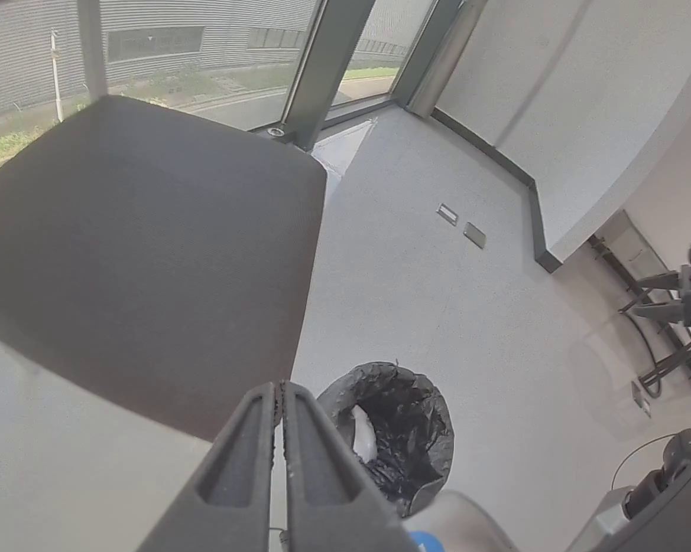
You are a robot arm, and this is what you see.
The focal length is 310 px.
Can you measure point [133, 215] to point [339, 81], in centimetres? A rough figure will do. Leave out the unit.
107
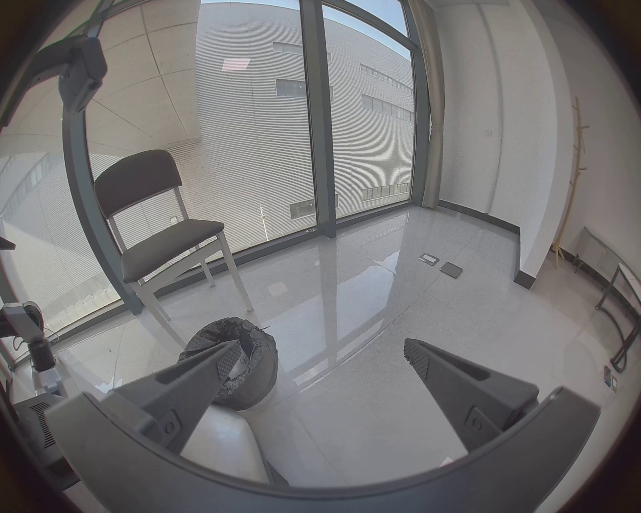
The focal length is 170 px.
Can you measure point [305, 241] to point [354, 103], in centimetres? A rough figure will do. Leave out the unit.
125
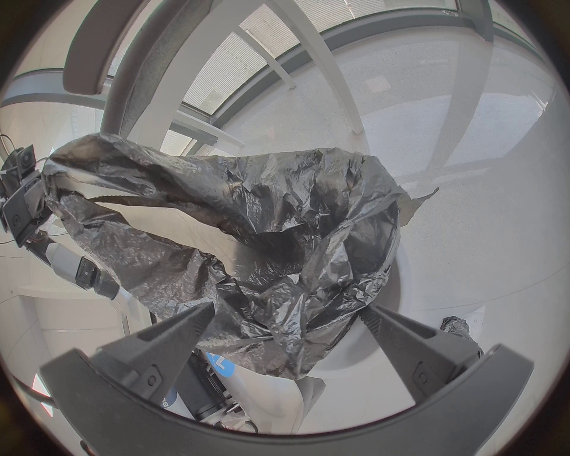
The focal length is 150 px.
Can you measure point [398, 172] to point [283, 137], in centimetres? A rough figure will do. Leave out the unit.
38
